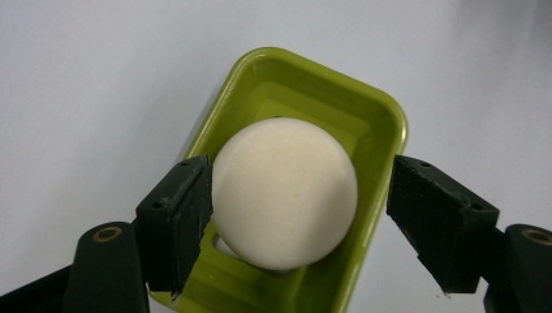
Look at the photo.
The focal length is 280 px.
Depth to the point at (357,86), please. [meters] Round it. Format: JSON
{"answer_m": 0.15}
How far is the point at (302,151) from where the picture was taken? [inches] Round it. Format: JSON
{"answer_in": 5}
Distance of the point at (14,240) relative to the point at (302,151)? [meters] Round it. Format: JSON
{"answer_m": 0.16}
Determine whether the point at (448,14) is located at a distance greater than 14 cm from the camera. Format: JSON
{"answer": true}
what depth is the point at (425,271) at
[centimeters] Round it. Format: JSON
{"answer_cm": 16}
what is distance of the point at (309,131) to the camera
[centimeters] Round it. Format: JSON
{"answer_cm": 12}
